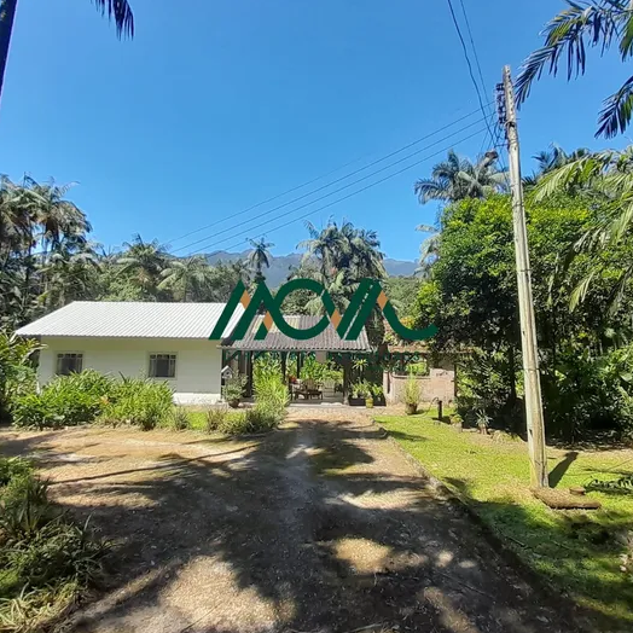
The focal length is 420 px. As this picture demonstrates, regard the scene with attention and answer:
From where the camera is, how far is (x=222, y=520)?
5.22m

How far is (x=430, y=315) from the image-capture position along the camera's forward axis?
11.3 m

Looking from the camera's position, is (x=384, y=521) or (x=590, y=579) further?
(x=384, y=521)

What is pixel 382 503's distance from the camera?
580 centimetres

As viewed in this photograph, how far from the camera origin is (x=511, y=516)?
5.26 m

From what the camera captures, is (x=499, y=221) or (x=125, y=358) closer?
(x=499, y=221)

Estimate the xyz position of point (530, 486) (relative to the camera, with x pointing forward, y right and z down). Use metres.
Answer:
(6.22, 3.23, 2.56)

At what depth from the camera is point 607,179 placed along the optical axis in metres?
6.17

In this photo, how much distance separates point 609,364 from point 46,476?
38.6ft

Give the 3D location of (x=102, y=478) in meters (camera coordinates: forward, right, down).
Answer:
(6.93, -3.61, 2.73)

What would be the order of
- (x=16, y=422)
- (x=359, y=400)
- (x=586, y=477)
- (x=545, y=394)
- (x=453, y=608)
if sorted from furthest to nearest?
(x=359, y=400) → (x=16, y=422) → (x=545, y=394) → (x=586, y=477) → (x=453, y=608)

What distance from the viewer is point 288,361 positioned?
842 inches

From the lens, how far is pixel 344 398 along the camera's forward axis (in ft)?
57.3

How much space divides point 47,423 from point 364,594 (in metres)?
12.0

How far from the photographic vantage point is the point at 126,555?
4.28 m

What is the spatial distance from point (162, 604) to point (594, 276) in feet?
25.6

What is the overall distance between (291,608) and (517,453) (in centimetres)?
699

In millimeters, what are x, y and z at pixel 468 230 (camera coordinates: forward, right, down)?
(10574, 3837, -2182)

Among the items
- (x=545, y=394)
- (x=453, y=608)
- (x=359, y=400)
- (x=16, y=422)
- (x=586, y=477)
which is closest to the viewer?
(x=453, y=608)

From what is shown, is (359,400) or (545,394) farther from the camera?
(359,400)

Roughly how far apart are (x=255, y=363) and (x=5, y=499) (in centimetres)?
1535

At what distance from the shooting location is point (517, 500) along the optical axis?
19.2 ft

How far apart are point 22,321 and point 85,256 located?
6830 mm
